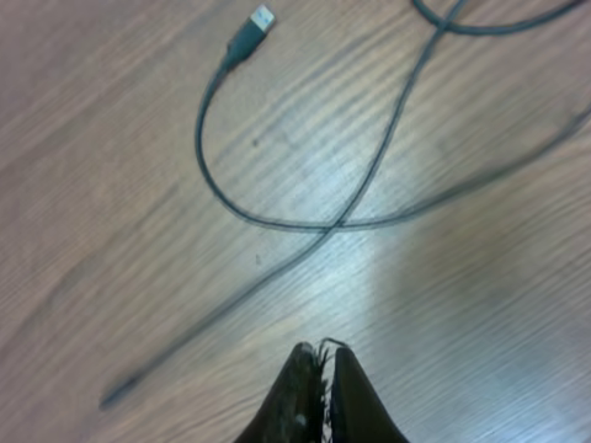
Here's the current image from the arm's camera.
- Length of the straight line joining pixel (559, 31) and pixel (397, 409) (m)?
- Approximately 0.270 m.
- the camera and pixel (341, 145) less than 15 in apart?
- yes
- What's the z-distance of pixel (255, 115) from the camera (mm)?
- Approximately 284 mm.
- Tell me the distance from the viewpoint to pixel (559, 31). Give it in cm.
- Estimated at 23.5 cm.
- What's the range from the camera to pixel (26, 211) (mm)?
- I'd estimate 331 mm.
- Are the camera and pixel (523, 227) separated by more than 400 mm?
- no
